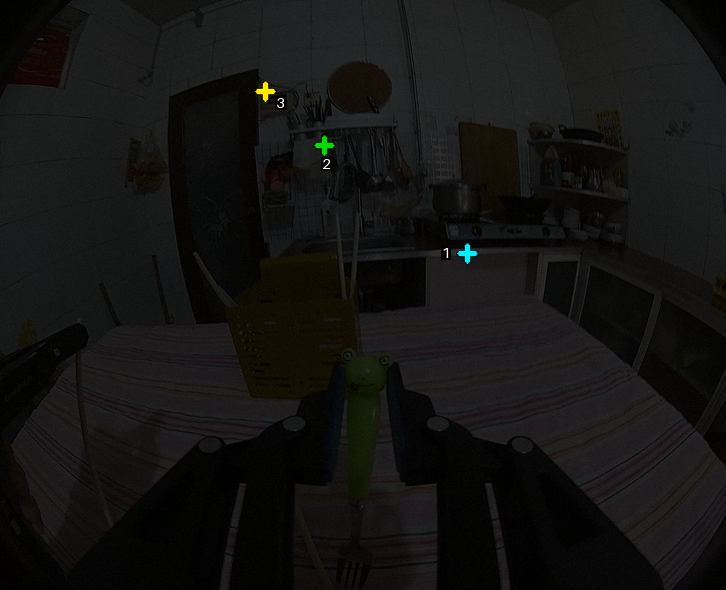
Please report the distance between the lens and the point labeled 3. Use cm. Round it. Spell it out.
One hundred twenty-three centimetres

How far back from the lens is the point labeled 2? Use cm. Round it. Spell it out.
One hundred thirty centimetres

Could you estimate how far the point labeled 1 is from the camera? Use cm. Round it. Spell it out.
One hundred eight centimetres

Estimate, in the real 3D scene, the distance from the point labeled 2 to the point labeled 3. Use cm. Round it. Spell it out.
Fifty-six centimetres

